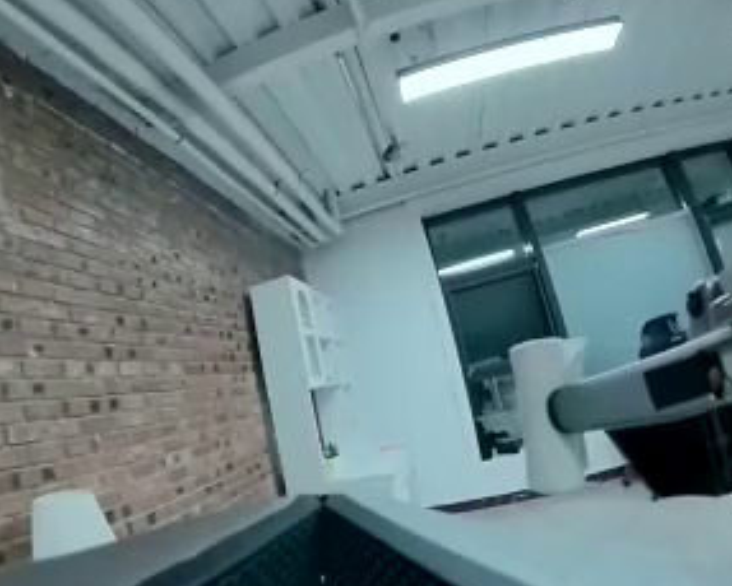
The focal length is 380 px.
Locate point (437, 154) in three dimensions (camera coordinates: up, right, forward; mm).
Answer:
(1126, 596, 3062)

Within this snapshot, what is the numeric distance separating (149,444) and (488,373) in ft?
8.83

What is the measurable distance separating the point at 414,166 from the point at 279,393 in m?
2.21

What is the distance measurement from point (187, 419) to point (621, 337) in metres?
3.33

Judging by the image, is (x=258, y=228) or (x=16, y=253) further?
(x=258, y=228)

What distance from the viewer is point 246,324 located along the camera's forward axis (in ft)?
6.81

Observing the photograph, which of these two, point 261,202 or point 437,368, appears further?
point 437,368

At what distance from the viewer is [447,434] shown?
287.5cm

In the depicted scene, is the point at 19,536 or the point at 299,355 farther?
the point at 299,355

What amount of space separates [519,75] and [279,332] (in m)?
2.21

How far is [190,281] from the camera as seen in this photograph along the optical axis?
166.3 centimetres

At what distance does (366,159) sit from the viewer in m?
2.90

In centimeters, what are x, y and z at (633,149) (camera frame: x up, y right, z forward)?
(126.5, 241.0, 306.6)

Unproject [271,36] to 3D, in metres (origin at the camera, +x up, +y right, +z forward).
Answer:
(1.203, -0.406, 1.568)

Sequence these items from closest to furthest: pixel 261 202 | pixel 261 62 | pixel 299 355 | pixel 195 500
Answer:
pixel 195 500
pixel 261 62
pixel 299 355
pixel 261 202

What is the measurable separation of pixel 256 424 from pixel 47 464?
46.94 inches

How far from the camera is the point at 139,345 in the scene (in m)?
1.24

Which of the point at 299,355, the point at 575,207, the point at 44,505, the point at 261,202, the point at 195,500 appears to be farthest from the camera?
the point at 575,207

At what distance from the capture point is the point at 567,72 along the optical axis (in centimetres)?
233.5

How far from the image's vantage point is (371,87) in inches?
83.68

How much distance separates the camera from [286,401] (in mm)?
1948

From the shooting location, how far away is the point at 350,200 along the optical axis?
3284 millimetres

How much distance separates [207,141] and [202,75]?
399 millimetres
